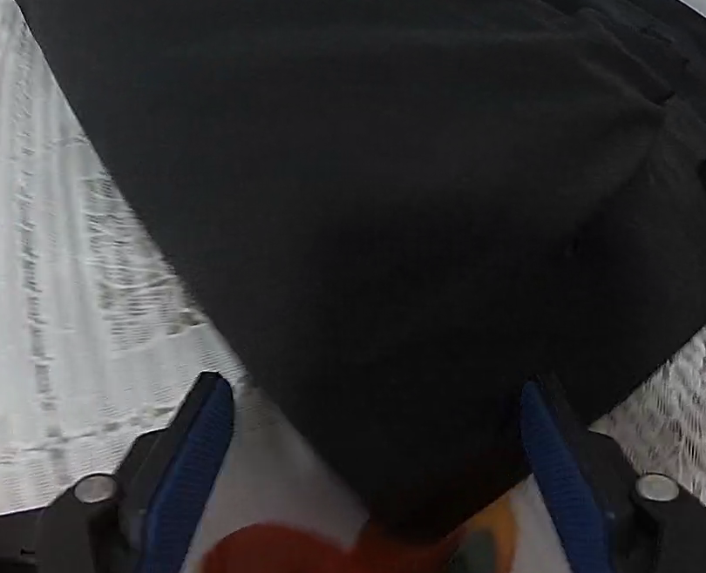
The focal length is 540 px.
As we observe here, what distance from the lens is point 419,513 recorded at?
12.6 centimetres

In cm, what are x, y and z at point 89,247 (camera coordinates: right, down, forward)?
(-8.6, -1.1, 15.9)

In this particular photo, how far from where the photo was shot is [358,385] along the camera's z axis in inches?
5.15

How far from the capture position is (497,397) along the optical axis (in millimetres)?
135

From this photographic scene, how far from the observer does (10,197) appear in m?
0.166

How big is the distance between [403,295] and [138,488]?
0.082 m

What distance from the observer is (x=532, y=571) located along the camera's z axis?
0.124m

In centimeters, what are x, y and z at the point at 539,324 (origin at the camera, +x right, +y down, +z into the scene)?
(5.1, 1.1, 14.2)

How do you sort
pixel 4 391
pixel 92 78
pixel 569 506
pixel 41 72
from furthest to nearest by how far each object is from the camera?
pixel 41 72, pixel 92 78, pixel 4 391, pixel 569 506

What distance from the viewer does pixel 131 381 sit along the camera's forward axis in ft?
0.453

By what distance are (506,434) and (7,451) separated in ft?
0.441

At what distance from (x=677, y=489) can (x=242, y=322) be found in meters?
0.106

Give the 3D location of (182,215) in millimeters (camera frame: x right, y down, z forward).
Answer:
(-48, -19, 144)

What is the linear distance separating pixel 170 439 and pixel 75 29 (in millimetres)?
160

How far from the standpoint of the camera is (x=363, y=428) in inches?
5.07

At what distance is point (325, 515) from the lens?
0.125 m

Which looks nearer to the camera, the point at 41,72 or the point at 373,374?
the point at 373,374

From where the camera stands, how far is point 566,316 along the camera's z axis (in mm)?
145

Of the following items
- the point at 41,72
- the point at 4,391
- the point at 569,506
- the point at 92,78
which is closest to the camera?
the point at 569,506

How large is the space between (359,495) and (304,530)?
0.016m

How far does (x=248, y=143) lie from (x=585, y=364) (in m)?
0.114

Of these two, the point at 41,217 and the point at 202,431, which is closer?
the point at 202,431

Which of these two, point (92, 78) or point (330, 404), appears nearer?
point (330, 404)
